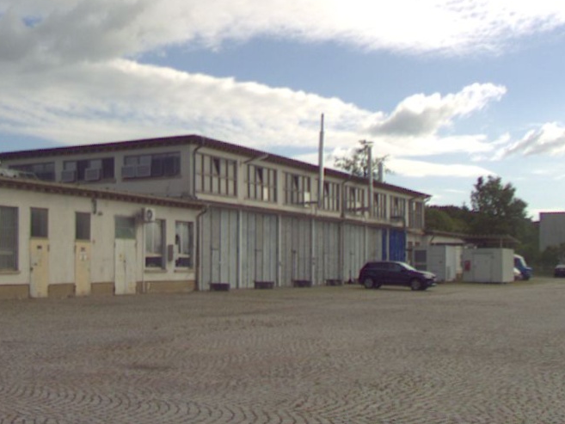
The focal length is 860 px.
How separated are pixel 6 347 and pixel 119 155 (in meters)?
29.8

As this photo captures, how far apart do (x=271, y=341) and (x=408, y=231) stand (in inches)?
2317

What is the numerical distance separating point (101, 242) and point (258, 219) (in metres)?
15.6

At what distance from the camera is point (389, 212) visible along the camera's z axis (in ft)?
228

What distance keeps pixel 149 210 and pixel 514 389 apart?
27839 mm

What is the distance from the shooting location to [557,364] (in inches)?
496

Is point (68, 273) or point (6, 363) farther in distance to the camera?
point (68, 273)

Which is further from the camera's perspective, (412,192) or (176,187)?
(412,192)

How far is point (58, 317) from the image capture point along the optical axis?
22.1 meters

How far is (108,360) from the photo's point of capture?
1169 cm

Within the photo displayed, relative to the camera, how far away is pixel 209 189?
4278 centimetres

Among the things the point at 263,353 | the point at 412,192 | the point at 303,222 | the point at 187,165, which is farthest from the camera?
the point at 412,192

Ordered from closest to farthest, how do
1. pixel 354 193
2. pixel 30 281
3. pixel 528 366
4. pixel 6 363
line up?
pixel 6 363 < pixel 528 366 < pixel 30 281 < pixel 354 193

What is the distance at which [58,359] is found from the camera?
11874 millimetres

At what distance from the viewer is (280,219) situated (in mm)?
50570

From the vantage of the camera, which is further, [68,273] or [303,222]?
[303,222]

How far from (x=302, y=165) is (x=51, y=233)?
23.9m

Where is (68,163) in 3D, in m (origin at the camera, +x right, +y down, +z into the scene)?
(-11.29, -2.50, 44.28)

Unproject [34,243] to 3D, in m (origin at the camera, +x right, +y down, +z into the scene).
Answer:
(-8.93, 1.12, 30.06)

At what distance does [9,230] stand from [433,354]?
19.3 metres

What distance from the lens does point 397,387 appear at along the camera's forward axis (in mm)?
9322

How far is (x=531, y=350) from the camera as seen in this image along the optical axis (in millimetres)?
14801

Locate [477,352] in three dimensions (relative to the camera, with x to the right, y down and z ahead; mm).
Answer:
(3071, 2199, 14403)
